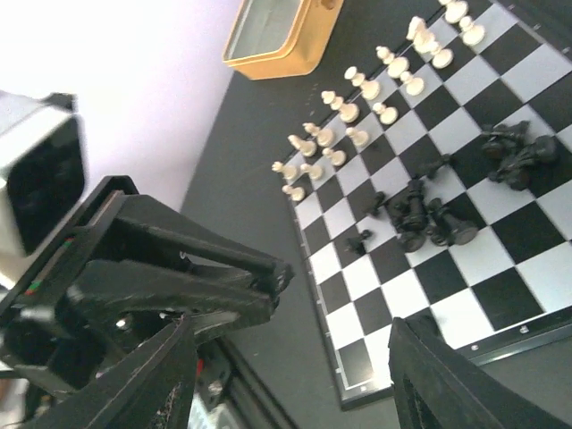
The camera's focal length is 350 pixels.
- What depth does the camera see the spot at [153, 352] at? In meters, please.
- The spot at [153, 352] sits about 0.071m away.
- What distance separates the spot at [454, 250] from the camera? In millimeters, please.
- 252mm from the camera.
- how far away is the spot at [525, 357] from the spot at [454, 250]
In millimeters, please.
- It's about 78mm.
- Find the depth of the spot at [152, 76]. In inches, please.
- 25.6in.
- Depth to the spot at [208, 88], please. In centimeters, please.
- It's 71.3cm away.
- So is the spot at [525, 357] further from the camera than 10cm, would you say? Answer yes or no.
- yes
